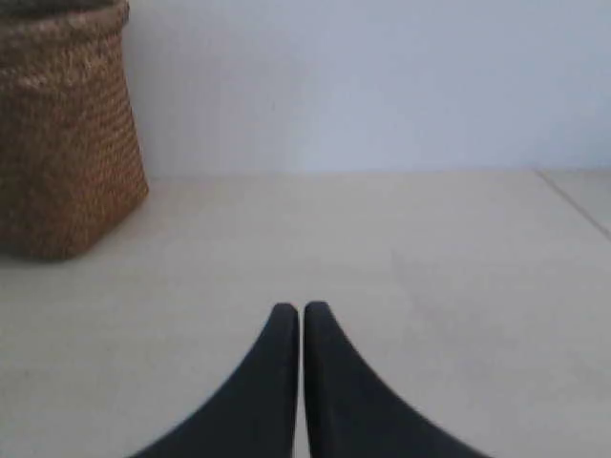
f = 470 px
- camera proximity the basket at (x=61, y=135) vs the spot at pixel (x=259, y=195): The basket at (x=61, y=135)
- camera-to-spot at pixel (x=206, y=239) distance: 21.2 inches
- distance camera to the spot at pixel (x=608, y=238): 20.9 inches
- camera distance difference the spot at pixel (x=189, y=110) vs the spot at pixel (x=17, y=292): 7.8 inches
- camera range to the spot at pixel (x=158, y=368): 14.4 inches
- depth of the spot at pixel (x=501, y=53): 24.5 inches
- the spot at pixel (x=501, y=53)–the basket at (x=61, y=135) distance: 21.1 inches
